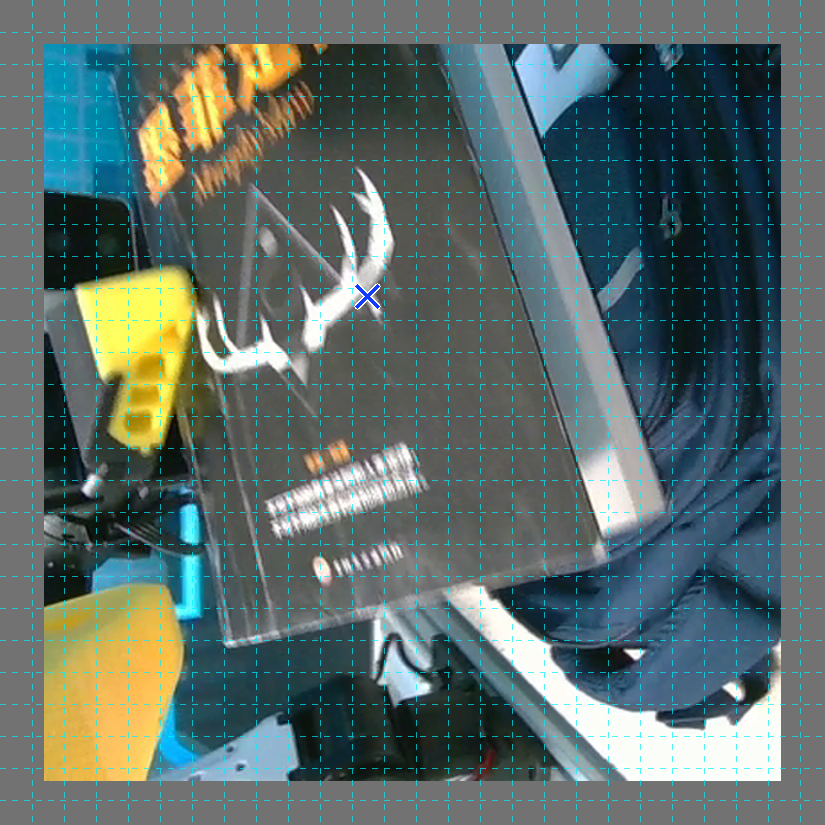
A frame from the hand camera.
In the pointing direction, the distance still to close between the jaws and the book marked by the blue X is 10.1 centimetres.
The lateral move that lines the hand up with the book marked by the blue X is 3.5 centimetres left.
